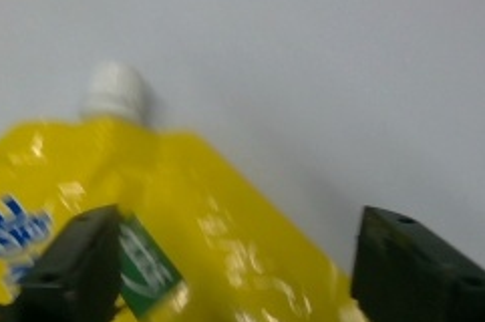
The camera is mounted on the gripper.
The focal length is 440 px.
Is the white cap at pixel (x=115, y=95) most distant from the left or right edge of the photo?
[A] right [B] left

[A] right

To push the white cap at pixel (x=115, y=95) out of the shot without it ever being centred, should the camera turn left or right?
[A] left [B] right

[B] right

